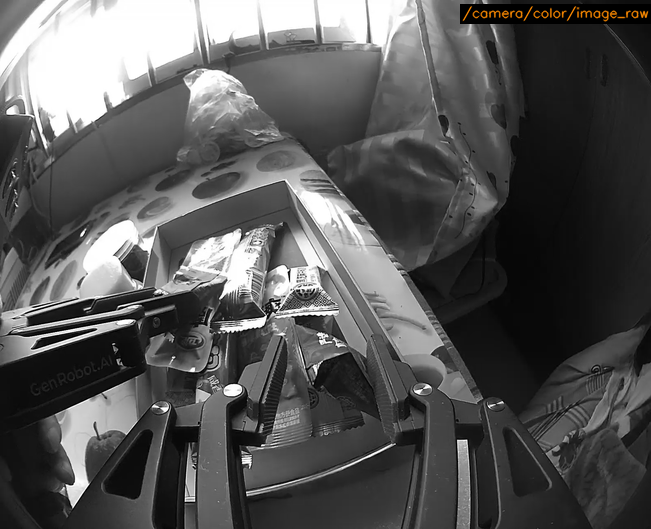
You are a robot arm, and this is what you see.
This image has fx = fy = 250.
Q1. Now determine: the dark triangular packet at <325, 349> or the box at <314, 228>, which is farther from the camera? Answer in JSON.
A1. {"result": "box"}

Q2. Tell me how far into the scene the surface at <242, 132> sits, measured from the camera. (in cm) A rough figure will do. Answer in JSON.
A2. {"result_cm": 38}

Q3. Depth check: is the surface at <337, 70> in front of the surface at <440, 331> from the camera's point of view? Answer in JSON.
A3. {"result": false}

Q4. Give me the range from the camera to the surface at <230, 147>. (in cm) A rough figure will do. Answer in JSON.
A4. {"result_cm": 43}

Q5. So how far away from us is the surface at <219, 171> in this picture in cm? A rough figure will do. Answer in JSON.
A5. {"result_cm": 39}

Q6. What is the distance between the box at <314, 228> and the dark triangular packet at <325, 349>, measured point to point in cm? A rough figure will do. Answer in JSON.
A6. {"result_cm": 11}

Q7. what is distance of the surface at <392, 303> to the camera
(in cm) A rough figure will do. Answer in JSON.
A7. {"result_cm": 18}

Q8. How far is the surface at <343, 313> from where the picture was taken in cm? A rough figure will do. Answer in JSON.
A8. {"result_cm": 17}

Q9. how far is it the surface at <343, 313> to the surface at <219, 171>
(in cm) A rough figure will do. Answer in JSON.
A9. {"result_cm": 37}

